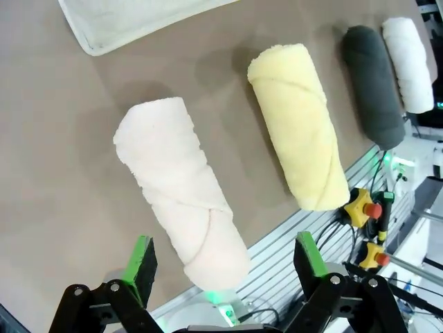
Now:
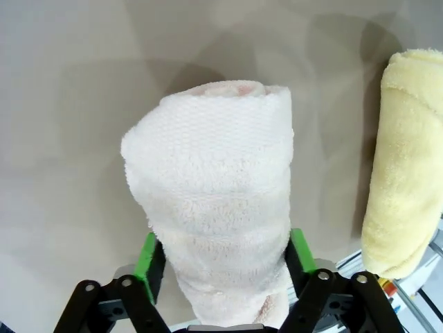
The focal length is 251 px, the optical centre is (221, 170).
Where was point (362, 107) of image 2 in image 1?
[247, 99]
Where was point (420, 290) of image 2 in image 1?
[426, 259]
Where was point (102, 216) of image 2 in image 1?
[106, 198]
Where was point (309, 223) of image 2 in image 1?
[242, 184]
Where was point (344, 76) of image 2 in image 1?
[226, 85]
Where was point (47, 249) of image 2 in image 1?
[72, 233]
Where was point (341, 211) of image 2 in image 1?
[264, 172]
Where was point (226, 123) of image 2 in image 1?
[152, 112]
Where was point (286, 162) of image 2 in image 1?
[186, 126]
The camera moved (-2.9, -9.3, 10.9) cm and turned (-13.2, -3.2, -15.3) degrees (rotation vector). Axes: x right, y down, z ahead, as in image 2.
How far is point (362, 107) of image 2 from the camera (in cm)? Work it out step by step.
Same point in image 1: (247, 99)
Lens distortion: too large to triangulate
Estimated depth ≈ 17.0 cm
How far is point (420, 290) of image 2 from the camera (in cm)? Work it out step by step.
Same point in image 1: (426, 259)
Lens distortion: too large to triangulate
Estimated depth ≈ 88.0 cm
